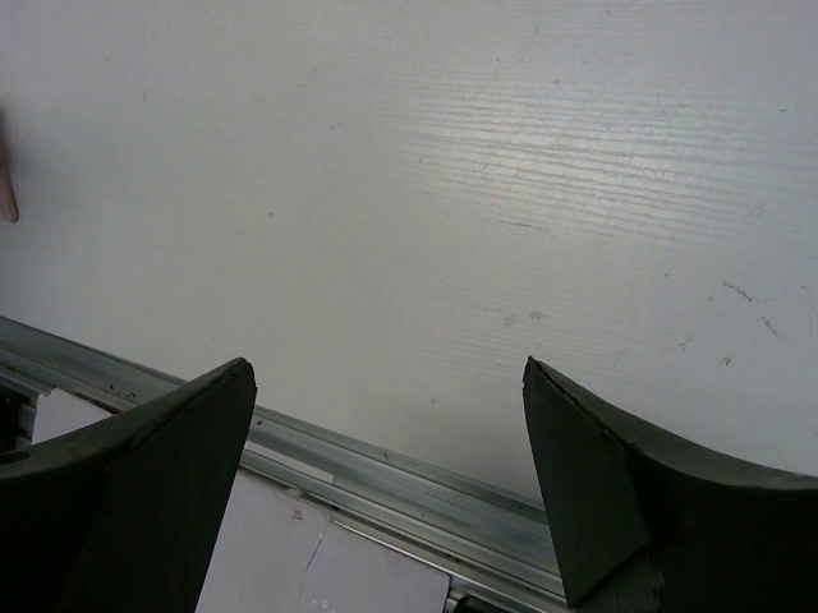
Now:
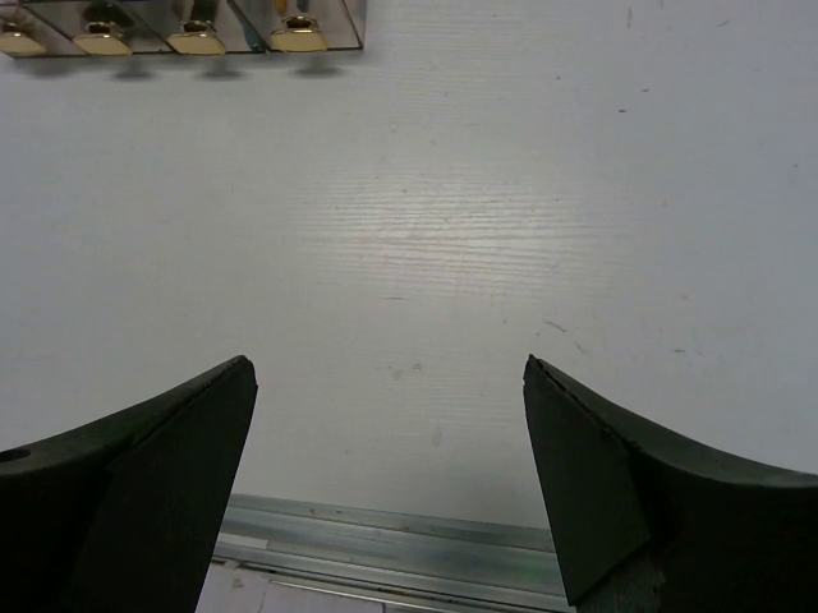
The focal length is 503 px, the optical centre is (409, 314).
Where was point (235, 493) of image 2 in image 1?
[306, 420]
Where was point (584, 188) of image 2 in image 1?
out of view
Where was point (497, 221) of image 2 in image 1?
[682, 135]
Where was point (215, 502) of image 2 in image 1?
on the gripper
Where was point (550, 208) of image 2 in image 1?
[768, 123]
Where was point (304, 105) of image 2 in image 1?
out of view
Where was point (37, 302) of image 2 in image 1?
[127, 180]
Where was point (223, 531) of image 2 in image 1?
[289, 456]
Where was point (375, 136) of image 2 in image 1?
[528, 1]
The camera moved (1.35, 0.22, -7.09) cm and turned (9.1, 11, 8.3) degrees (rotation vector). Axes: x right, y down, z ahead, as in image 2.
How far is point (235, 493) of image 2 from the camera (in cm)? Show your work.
Match in image 1: (306, 420)
Lens distortion: small
Without the rotation = (306, 420) rotated by (-9.1, -11, -8.3) degrees = (217, 539)
Parallax in y = 539 - 493 = 46 px
Pixels from centre = 539 - 314 = 225 px
Depth = (focal length · move down - pixels from centre · move ahead) / parallax = (503 · 0.22 - 225 · (-7.09)) / 46 = (110.66 - (-1595.25)) / 46 = 1705.91 / 46 = 37.1 cm
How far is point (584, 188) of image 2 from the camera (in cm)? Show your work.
Match in image 1: out of view, so can't triangulate
Estimated depth ≈ 35.5 cm
